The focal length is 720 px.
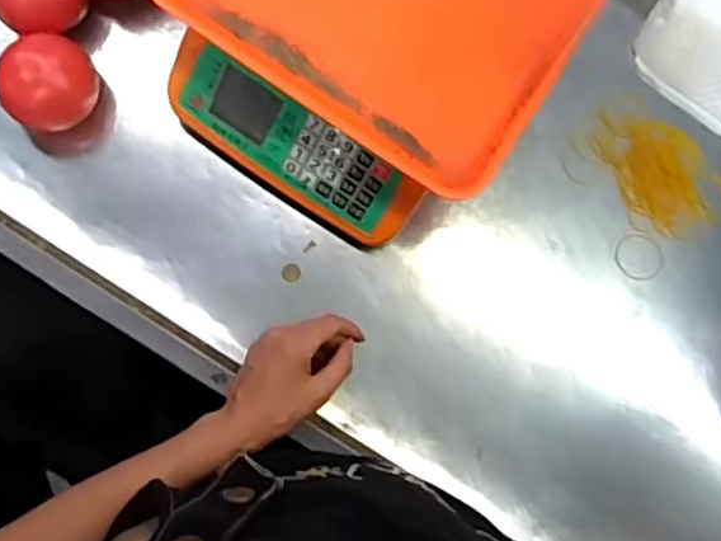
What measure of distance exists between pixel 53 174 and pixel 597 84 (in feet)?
1.666

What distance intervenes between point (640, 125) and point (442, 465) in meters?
0.369

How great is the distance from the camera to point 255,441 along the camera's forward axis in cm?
55.2

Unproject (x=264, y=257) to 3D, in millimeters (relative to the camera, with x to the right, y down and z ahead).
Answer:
(-84, -13, 650)

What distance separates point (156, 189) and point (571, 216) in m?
0.382

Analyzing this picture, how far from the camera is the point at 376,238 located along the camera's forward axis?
0.620 m

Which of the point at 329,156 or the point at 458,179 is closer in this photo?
the point at 458,179

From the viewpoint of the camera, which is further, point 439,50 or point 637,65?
point 637,65

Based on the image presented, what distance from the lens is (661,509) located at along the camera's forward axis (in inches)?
26.04

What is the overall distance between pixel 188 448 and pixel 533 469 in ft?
0.985

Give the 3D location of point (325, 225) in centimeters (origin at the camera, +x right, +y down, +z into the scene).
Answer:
(-3.0, -4.1, 64.2)

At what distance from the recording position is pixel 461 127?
0.553 metres

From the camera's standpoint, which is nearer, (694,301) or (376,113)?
(376,113)

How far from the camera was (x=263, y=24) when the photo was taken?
21.80 inches

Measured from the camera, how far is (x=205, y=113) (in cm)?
61.8

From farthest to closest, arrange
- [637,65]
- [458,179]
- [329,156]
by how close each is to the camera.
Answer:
[637,65]
[329,156]
[458,179]

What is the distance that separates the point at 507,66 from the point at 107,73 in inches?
14.47

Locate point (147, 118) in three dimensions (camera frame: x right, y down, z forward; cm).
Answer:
(-19.2, -13.9, 66.4)

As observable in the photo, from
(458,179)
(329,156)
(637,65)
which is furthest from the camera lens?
(637,65)

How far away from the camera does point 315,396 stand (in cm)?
56.6

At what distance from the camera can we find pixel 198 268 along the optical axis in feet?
2.138

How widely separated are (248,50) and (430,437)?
358 millimetres

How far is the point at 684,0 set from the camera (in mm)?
650
